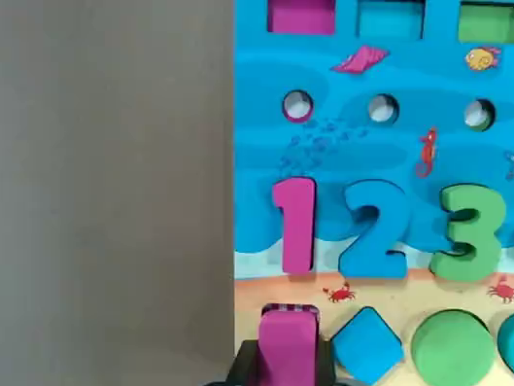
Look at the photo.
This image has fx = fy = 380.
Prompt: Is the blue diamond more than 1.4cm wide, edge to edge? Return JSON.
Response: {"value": true}

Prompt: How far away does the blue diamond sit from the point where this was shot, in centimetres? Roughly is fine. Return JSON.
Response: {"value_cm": 16}

